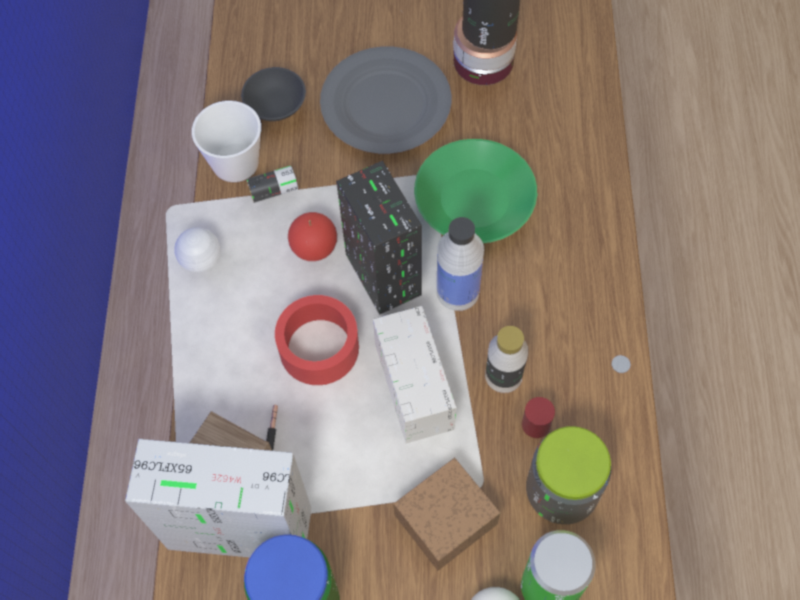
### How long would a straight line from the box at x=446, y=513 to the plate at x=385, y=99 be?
around 2.0 ft

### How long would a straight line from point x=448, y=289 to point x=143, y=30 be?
around 4.8 ft

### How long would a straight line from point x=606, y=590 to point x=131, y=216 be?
around 4.7 ft

